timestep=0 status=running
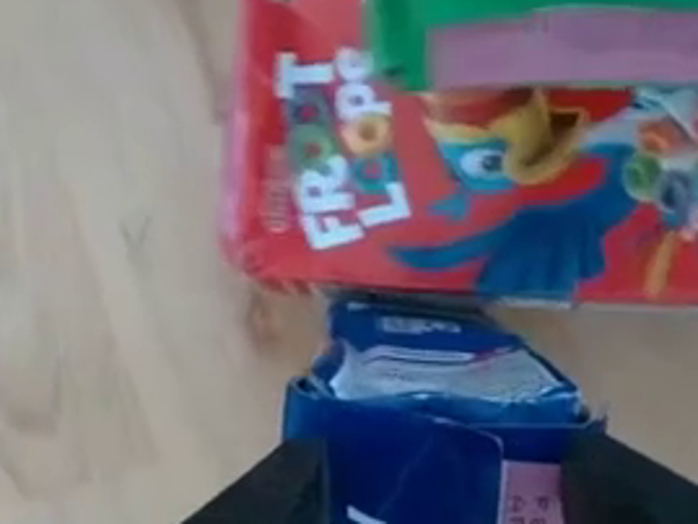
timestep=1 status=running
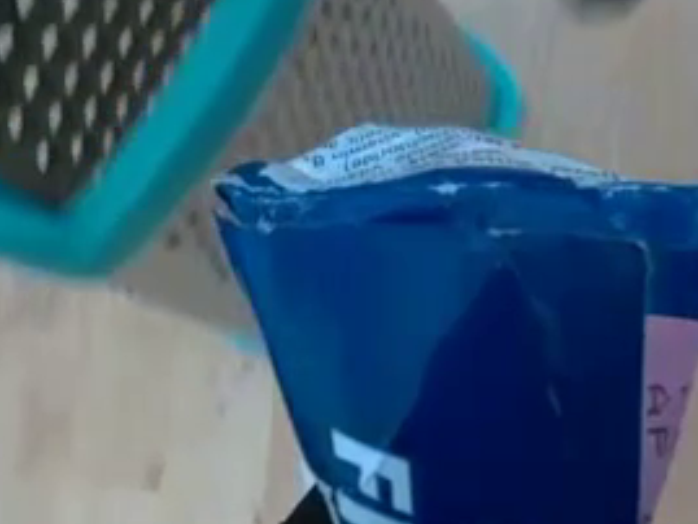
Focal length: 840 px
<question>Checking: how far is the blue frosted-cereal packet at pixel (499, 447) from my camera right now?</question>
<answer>About 0.054 meters</answer>
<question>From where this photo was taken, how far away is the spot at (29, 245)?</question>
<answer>About 0.157 meters</answer>
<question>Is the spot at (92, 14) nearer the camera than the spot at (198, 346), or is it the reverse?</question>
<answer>The spot at (92, 14)</answer>
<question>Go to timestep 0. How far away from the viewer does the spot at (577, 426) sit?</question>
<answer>About 0.105 meters</answer>
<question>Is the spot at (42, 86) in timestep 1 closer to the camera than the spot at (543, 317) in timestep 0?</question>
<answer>Yes</answer>
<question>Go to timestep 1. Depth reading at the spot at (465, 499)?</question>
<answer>About 0.054 meters</answer>
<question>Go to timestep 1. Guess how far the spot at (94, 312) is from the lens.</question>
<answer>About 0.376 meters</answer>
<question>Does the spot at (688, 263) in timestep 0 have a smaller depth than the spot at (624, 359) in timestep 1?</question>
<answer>No</answer>
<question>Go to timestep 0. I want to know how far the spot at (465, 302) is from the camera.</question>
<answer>About 0.191 meters</answer>
